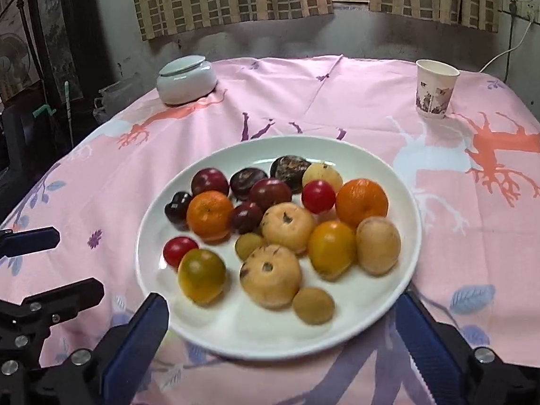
1. Which border of the frame, left or right, lies nearest the paper cup seen at [435, 82]?
Right
2. If you faced the camera, which of your ears, right or left, would be farther from the small tan round fruit seen at [377, 237]?
Right
3. First claim: the small tan round fruit seen at [377, 237] is nearer the camera than the paper cup seen at [435, 82]. Second claim: the paper cup seen at [435, 82] is nearer the camera than the small tan round fruit seen at [377, 237]. Which is true, the second claim or the first claim?
The first claim
4. To retreat from the small tan round fruit seen at [377, 237], should a gripper at the image's centre head right or left in the picture?
Left
